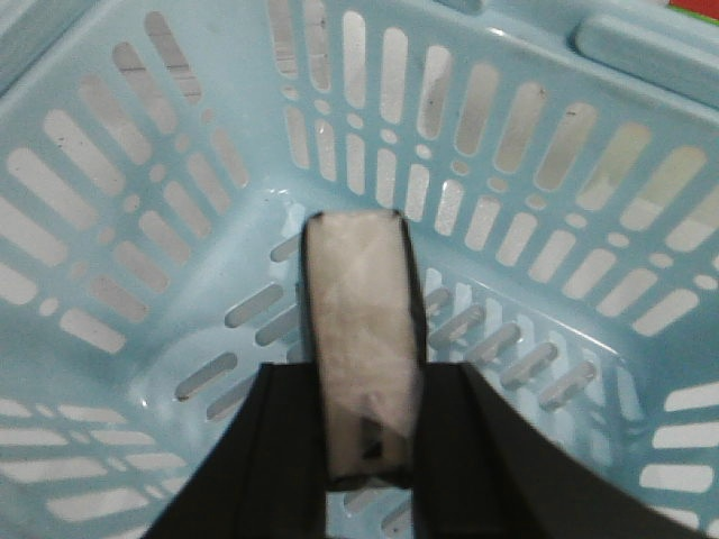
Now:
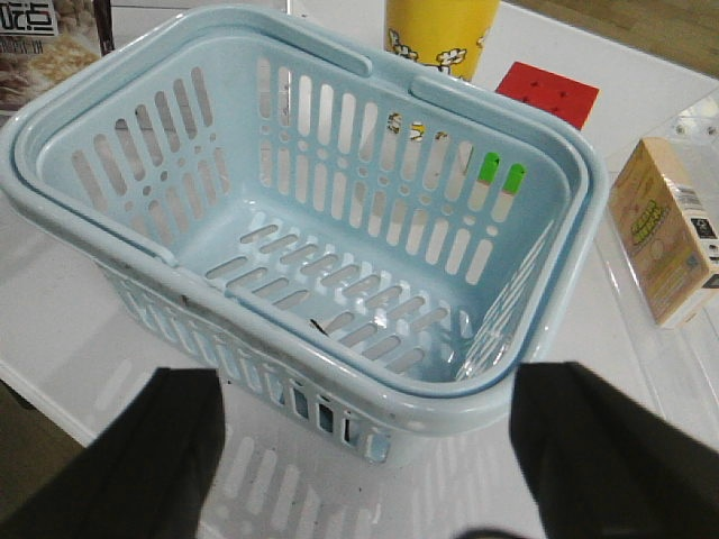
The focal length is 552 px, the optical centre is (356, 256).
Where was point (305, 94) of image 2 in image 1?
[354, 43]
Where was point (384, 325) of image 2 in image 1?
hidden
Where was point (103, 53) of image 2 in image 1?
out of view
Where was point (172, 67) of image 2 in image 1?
[97, 26]
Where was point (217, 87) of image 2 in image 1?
[196, 37]
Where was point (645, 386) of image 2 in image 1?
out of view
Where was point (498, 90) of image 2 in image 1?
out of view
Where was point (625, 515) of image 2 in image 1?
on the gripper
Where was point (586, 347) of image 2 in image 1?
out of view
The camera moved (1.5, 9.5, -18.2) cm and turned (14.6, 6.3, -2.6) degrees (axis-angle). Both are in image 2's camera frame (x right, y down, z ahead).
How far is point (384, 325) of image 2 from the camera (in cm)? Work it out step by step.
Match in image 1: hidden, so can't triangulate
Estimated depth ≈ 45.9 cm
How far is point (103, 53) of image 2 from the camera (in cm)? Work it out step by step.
Match in image 1: out of view, so can't triangulate
Estimated depth ≈ 54.6 cm
